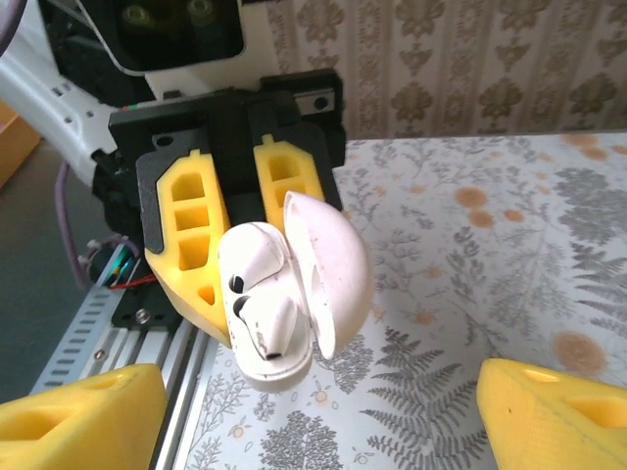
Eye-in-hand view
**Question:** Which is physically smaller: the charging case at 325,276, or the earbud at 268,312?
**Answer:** earbud

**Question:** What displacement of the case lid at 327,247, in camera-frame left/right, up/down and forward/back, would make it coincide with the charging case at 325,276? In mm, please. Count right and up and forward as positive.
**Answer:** -1, -7, -4

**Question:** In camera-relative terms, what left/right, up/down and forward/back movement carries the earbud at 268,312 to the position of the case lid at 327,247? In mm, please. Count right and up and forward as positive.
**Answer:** 15, 16, -1

